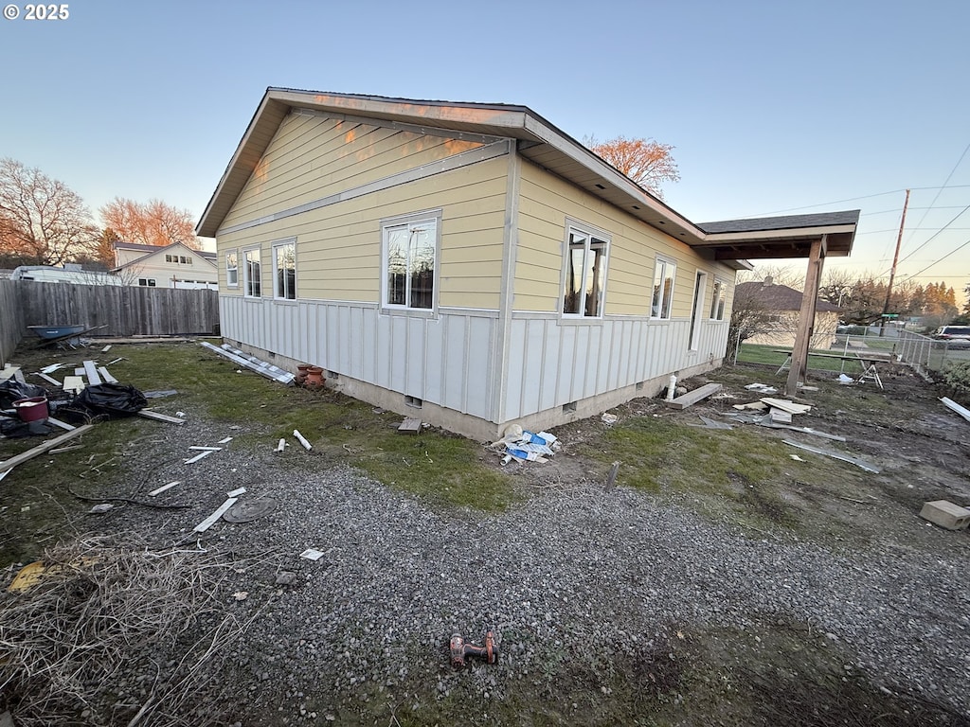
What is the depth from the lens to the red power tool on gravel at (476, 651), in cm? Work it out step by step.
Edge pixels: (449, 649), (497, 649)
Physical size across the line of sight ≈ 24.1 cm
Size in the image = 497 - 449 = 48 px
Focal length ≈ 370 px
Distance = focal length · physical size / size in the image = 370 · 24.1 / 48 = 185.8 cm
